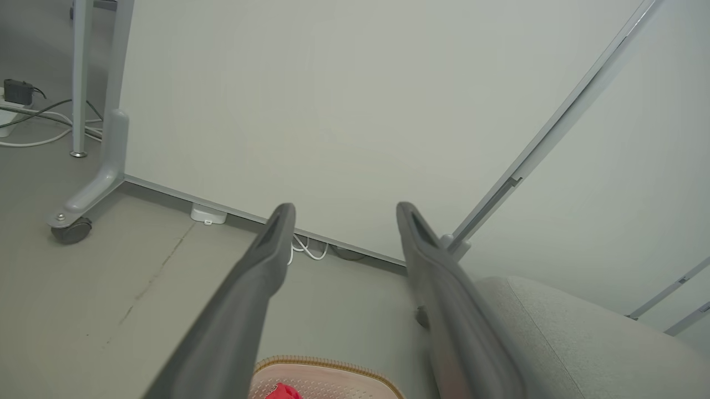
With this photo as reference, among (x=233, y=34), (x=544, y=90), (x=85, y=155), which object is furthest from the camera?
(x=85, y=155)

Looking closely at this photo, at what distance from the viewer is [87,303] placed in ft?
1.57

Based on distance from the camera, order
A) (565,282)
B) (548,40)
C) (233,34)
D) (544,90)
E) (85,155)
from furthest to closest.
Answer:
(565,282)
(85,155)
(544,90)
(548,40)
(233,34)

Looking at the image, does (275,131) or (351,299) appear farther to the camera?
(351,299)

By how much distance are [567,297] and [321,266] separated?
64.5 cm

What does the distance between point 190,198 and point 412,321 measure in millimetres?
744

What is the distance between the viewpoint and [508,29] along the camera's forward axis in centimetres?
58.5

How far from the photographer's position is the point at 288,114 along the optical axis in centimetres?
63.8

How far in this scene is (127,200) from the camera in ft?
2.30

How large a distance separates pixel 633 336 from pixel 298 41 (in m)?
0.99

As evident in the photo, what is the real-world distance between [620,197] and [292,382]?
1.10 m

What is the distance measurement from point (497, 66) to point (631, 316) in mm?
1479

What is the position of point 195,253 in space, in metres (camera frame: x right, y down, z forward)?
(-0.404, 0.158, 0.677)

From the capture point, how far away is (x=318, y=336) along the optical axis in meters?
0.65

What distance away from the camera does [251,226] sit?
0.85m

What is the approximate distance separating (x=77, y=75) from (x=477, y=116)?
1023 mm

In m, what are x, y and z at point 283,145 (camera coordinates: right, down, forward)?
(-0.180, -0.115, 0.677)

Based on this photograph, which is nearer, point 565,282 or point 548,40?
point 548,40

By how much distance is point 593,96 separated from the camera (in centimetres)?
68.0

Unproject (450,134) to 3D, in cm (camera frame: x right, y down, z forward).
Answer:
(25.0, -14.7, 70.6)

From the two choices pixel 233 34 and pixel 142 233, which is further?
pixel 142 233

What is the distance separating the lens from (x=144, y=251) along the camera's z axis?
61.4 centimetres

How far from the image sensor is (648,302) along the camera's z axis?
1191mm
